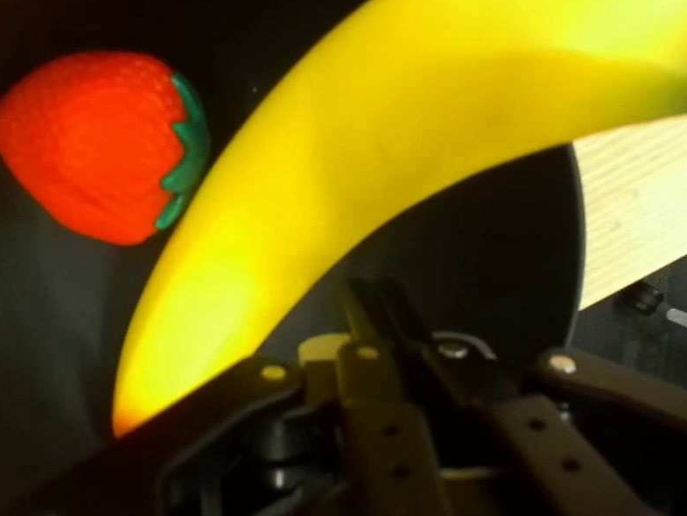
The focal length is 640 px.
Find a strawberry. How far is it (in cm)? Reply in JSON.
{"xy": [97, 121], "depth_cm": 16.1}
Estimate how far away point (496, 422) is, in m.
0.097
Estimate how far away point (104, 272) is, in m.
0.201
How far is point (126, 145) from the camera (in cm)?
16.5
